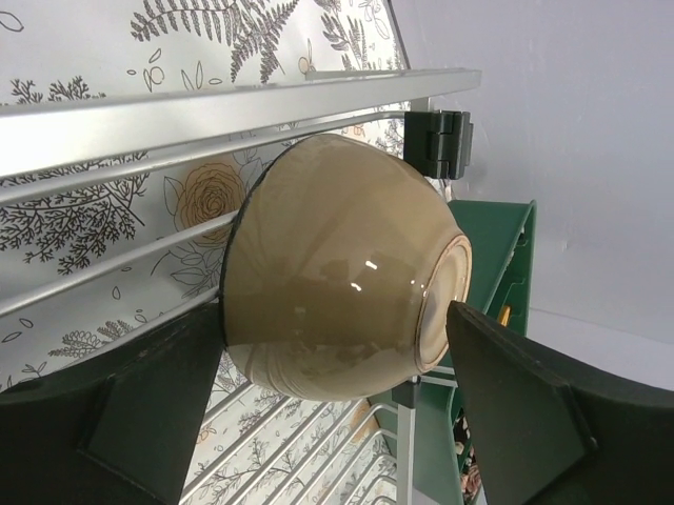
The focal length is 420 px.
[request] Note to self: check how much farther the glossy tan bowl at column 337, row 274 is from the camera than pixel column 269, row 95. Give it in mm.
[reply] 47
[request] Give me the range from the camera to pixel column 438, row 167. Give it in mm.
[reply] 189
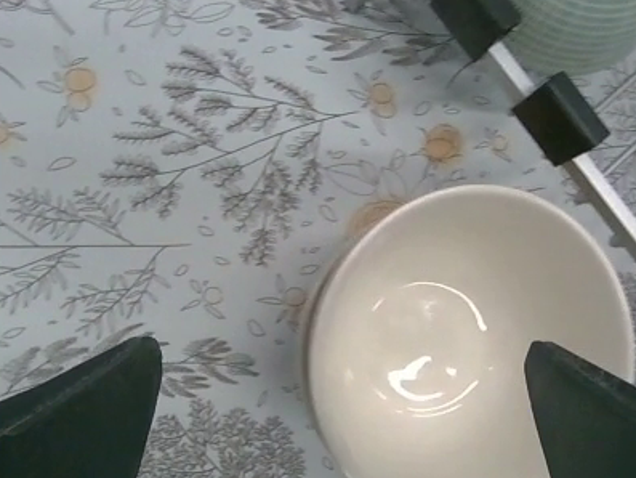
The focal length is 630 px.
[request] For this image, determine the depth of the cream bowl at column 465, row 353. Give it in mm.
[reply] 259
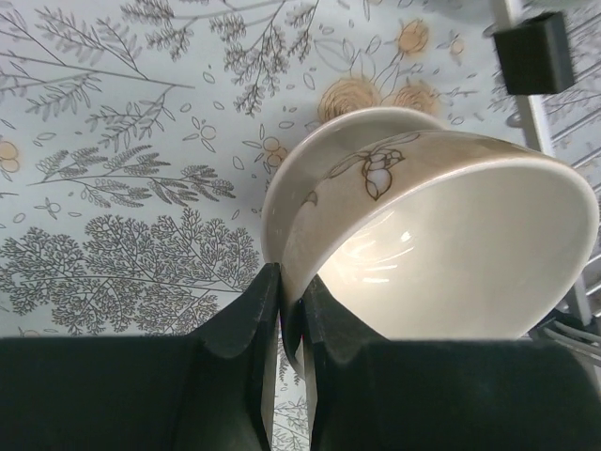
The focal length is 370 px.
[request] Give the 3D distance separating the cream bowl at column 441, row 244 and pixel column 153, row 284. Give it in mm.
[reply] 172
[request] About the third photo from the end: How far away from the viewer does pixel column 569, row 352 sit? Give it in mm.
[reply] 598
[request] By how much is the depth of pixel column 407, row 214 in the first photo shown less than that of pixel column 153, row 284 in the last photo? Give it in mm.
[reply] 101
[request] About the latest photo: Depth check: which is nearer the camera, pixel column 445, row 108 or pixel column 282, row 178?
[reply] pixel column 282, row 178
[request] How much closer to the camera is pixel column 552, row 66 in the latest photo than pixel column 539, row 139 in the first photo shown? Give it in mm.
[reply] 223
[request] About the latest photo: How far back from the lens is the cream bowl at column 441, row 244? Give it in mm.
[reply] 178
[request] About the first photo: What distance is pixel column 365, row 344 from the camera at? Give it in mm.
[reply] 124
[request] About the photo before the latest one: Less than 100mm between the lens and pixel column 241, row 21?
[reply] No
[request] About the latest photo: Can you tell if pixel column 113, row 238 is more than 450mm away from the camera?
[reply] No
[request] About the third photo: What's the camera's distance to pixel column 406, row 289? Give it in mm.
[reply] 185
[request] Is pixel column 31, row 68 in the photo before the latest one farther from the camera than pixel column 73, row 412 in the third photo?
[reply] Yes
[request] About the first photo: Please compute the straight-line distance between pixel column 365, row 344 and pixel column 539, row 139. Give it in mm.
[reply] 328
